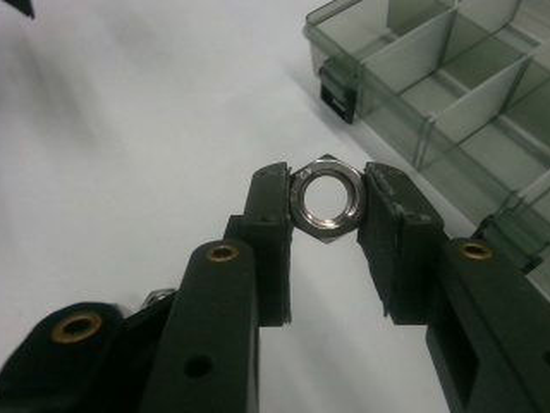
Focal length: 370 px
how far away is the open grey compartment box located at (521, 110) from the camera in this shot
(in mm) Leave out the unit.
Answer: 191
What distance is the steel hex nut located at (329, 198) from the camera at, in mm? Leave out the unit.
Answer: 198
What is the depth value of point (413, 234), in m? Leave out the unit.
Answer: 0.075
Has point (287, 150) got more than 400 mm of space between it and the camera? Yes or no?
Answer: no
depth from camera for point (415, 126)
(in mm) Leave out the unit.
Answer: 170
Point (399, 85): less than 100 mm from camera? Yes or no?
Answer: no
